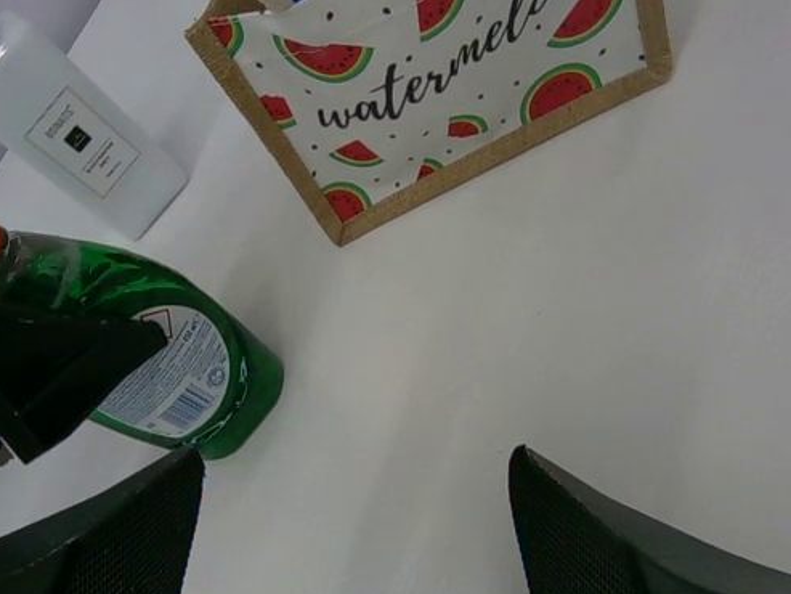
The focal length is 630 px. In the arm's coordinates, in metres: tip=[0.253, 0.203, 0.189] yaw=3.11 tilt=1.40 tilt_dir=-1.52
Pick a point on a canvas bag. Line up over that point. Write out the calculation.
Canvas bag: pixel (381, 100)
Going straight down, the gripper lands at: (534, 581)
Offset right in the image ≈ -0.026 m
Offset up in the image ≈ 0.234 m
Image right, in the arm's axes = (cos(yaw), sin(yaw)) = (cos(3.11), sin(3.11)) = (-1.000, 0.032)
Image up, in the arm's axes = (-sin(yaw), cos(yaw)) = (-0.032, -1.000)
Move = offset right × image right + offset up × image up = -0.026 × (-1.000, 0.032) + 0.234 × (-0.032, -1.000) = (0.019, -0.235) m
Target = tip + move = (0.253, 0.203) + (0.019, -0.235) = (0.272, -0.032) m
Length of the move = √(0.019² + (-0.235)²) = 0.236 m
Lined up before moving (within 0.02 m)? 0.236 ≥ 0.02, so no
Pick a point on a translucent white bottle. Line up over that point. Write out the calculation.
Translucent white bottle: pixel (10, 81)
Going straight down, the gripper lands at: (534, 581)
Offset right in the image ≈ -0.257 m
Offset up in the image ≈ 0.310 m
Image right, in the arm's axes = (cos(yaw), sin(yaw)) = (cos(3.11), sin(3.11)) = (-1.000, 0.032)
Image up, in the arm's axes = (-sin(yaw), cos(yaw)) = (-0.032, -1.000)
Move = offset right × image right + offset up × image up = -0.257 × (-1.000, 0.032) + 0.310 × (-0.032, -1.000) = (0.247, -0.318) m
Target = tip + move = (0.253, 0.203) + (0.247, -0.318) = (0.500, -0.115) m
Length of the move = √(0.247² + (-0.318)²) = 0.403 m
Lined up before moving (within 0.02 m)? 0.403 ≥ 0.02, so no
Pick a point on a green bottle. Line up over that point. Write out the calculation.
Green bottle: pixel (202, 394)
Going straight down, the gripper lands at: (534, 581)
Offset right in the image ≈ -0.149 m
Offset up in the image ≈ 0.100 m
Image right, in the arm's axes = (cos(yaw), sin(yaw)) = (cos(3.11), sin(3.11)) = (-1.000, 0.032)
Image up, in the arm's axes = (-sin(yaw), cos(yaw)) = (-0.032, -1.000)
Move = offset right × image right + offset up × image up = -0.149 × (-1.000, 0.032) + 0.100 × (-0.032, -1.000) = (0.146, -0.105) m
Target = tip + move = (0.253, 0.203) + (0.146, -0.105) = (0.399, 0.098) m
Length of the move = √(0.146² + (-0.105)²) = 0.180 m
Lined up before moving (within 0.02 m)? 0.180 ≥ 0.02, so no
